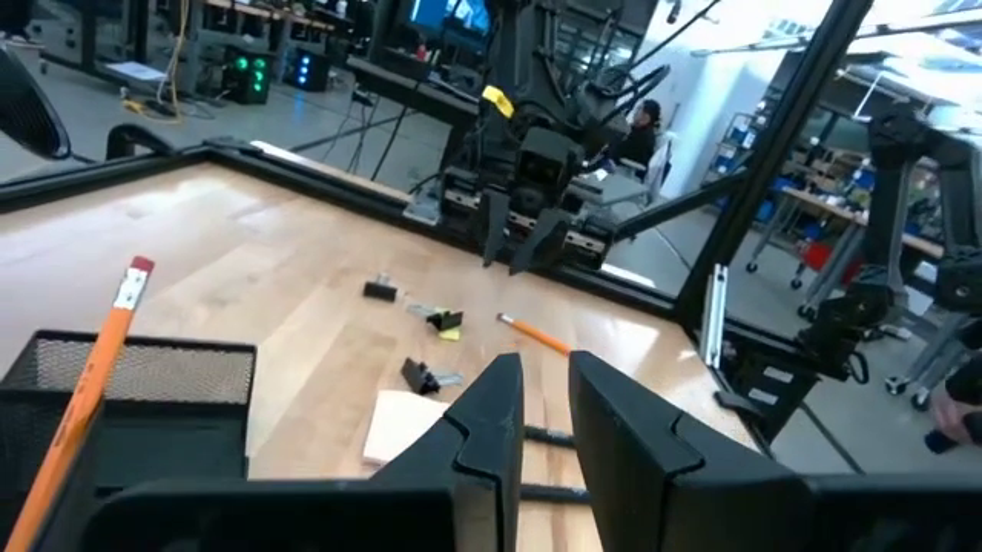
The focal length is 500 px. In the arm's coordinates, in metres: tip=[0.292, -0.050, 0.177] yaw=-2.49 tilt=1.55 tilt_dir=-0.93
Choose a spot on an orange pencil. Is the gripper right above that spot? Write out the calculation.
Orange pencil: pixel (92, 385)
Spot straight below the gripper: below the image
Error right in the image ≈ -0.120 m
Error up in the image ≈ 0.040 m
Image right, in the arm's axes = (cos(yaw), sin(yaw)) = (cos(-2.49), sin(-2.49)) = (-0.795, -0.606)
Image up, in the arm's axes = (-sin(yaw), cos(yaw)) = (0.606, -0.795)
Move = error right × image right + error up × image up = -0.120 × (-0.795, -0.606) + 0.040 × (0.606, -0.795) = (0.120, 0.041) m
New position = tip + move = (0.292, -0.050) + (0.120, 0.041) = (0.412, -0.009) m
Length of the move = √(0.120² + 0.041²) = 0.127 m
Lined up (within 0.02 m)? 0.127 ≥ 0.02, so no
